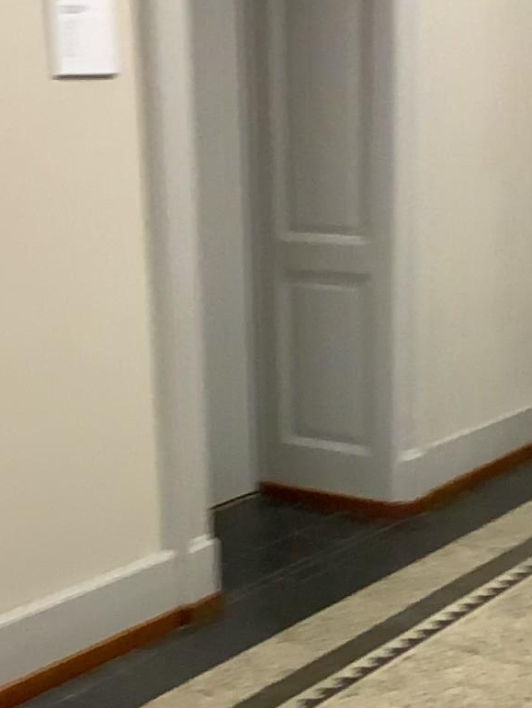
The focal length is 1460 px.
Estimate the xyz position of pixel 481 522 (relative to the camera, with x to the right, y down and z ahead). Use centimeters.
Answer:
(73, 58, 491)

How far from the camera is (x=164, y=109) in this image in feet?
13.1

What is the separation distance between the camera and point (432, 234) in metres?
4.99

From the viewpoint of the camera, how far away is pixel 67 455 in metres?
3.80

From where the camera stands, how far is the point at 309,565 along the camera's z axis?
15.1ft

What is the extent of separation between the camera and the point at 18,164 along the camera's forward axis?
11.7 ft

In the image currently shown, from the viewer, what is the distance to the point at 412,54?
4.86 metres

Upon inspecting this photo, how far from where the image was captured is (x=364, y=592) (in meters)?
4.34

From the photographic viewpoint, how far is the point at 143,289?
3.99m

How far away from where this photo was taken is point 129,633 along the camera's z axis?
13.1ft
